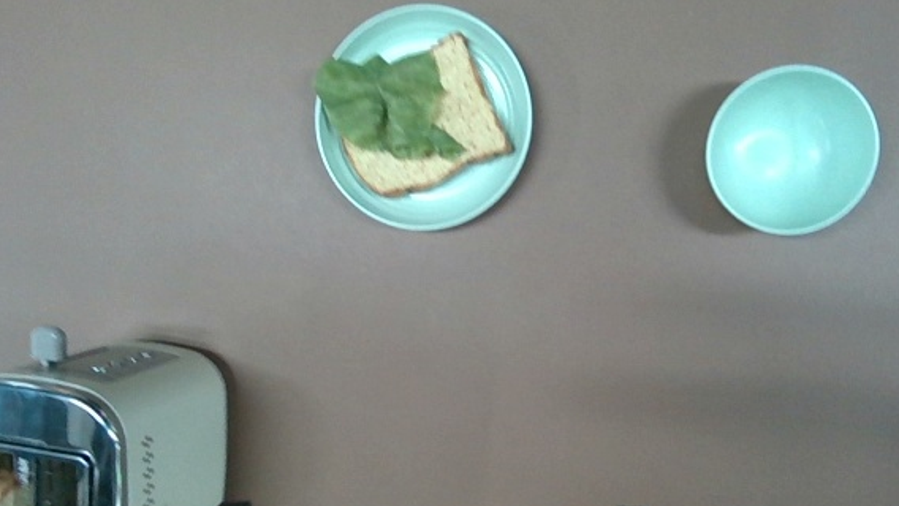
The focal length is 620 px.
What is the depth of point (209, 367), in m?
0.60
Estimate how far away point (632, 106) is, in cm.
55.9
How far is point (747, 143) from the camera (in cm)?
54.2
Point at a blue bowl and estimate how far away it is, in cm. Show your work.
Position in the image: (793, 136)
Opposite edges: (734, 91), (852, 208)
Size in pixels = √((852 - 734)² + (208 - 91)²) = 166 px
Physical size ≈ 13.6 cm
Distance from the camera = focal length · physical size / size in pixels = 620 · 13.6 / 166 = 50.8 cm
